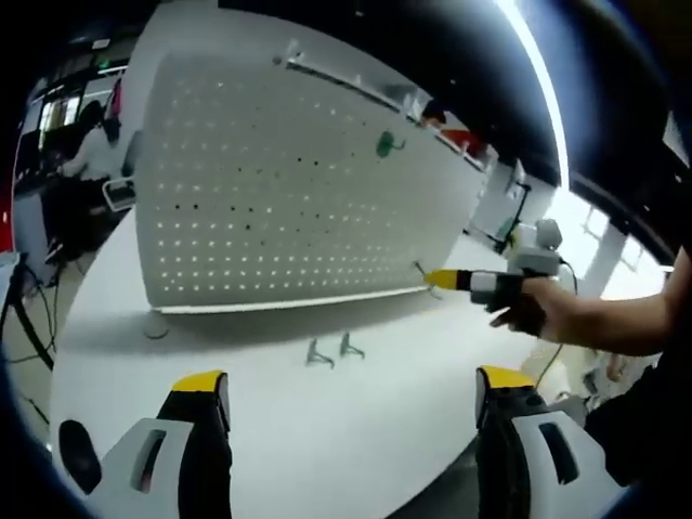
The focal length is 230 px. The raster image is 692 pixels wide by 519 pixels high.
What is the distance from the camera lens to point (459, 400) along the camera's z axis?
31.2cm

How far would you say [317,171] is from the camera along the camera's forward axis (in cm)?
30.8

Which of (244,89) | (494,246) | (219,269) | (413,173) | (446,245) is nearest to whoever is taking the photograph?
(244,89)

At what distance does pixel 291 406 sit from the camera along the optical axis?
244mm

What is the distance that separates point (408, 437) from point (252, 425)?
206 millimetres

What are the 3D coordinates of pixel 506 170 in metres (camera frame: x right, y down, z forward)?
(3.559, -2.015, 3.940)

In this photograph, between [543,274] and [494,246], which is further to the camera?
[494,246]

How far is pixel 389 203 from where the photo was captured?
40.7 cm

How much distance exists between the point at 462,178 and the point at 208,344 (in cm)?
61.6

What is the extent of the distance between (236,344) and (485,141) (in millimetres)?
5378

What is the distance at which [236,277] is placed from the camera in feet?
1.083

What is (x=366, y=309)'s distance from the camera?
0.483 metres

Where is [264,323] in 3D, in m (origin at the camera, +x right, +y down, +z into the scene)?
(-0.137, 0.106, 0.359)

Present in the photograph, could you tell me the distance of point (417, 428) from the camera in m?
0.253

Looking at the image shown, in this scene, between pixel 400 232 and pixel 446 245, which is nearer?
pixel 400 232

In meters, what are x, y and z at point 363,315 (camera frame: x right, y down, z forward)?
(0.035, 0.115, 0.460)

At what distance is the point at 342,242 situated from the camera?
1.320ft

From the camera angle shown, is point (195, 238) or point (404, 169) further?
point (404, 169)

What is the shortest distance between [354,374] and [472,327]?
39.8 cm

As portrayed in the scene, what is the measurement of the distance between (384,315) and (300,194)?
31.1cm

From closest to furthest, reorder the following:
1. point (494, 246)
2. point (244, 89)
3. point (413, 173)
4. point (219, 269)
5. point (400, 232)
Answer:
point (244, 89), point (219, 269), point (413, 173), point (400, 232), point (494, 246)

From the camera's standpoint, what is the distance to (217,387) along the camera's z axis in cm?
7.9

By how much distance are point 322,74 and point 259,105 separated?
2201 millimetres
